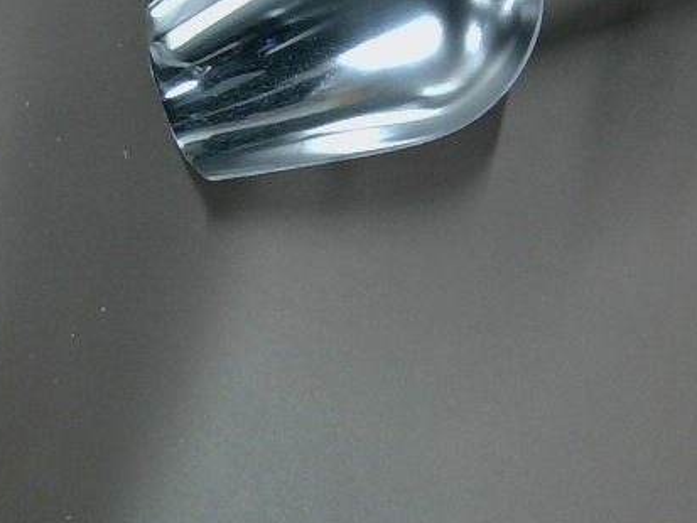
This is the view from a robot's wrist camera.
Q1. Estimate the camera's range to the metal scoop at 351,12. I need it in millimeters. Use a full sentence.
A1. Looking through the camera, the metal scoop at 351,12 is about 282 mm away.

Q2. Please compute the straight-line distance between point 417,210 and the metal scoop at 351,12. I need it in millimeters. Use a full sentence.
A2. The distance of point 417,210 from the metal scoop at 351,12 is about 80 mm.

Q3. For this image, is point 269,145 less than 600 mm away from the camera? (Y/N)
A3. Y

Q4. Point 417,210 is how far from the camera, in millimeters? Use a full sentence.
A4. As far as I can tell, point 417,210 is 309 mm from the camera.

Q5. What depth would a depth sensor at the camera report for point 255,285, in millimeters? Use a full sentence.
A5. Point 255,285 sits 311 mm from the camera.

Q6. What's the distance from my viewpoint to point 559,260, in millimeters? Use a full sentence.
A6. The estimated depth of point 559,260 from the camera is 310 mm.

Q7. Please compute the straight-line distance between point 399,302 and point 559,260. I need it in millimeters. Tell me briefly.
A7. Straight-line distance, point 399,302 to point 559,260: 65 mm.

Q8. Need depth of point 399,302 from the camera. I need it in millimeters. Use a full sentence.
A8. The distance between the camera and point 399,302 comes out to 311 mm.

